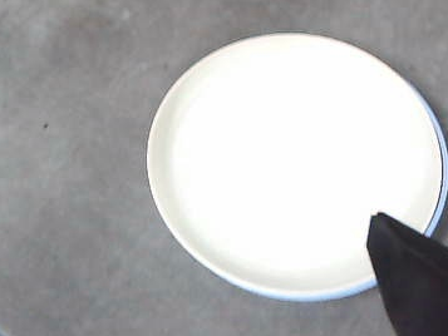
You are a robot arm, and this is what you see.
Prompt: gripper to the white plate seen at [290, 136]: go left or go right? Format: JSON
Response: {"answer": "right"}

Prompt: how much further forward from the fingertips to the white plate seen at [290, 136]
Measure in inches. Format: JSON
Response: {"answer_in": 11.4}

